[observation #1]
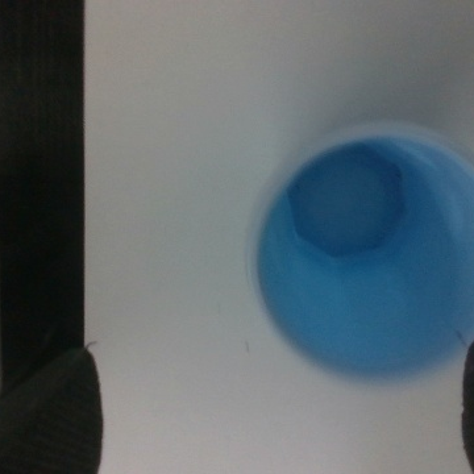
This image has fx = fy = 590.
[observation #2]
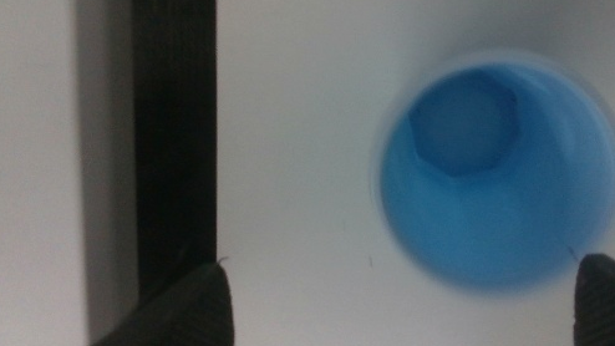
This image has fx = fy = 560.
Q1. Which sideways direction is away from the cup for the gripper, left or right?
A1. Left.

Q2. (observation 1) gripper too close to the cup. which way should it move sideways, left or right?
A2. Left.

